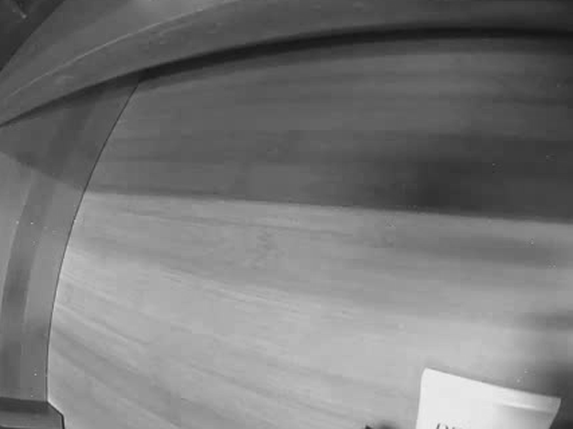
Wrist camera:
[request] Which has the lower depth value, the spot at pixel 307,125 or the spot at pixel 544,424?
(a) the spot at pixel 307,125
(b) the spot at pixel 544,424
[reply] b
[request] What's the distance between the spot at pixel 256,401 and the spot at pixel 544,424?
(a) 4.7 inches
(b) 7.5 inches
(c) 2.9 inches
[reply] a
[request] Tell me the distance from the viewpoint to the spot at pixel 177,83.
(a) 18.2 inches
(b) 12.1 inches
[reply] b
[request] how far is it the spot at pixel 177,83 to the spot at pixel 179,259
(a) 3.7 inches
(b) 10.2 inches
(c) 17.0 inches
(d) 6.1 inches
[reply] d
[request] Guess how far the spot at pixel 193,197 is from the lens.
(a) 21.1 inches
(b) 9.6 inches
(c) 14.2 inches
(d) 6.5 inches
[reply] b
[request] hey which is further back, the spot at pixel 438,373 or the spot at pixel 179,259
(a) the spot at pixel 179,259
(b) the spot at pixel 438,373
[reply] a
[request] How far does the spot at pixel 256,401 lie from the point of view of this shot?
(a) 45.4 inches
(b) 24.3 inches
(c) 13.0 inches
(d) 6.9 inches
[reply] d
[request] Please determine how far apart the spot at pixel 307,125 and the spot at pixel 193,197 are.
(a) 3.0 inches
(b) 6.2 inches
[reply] a
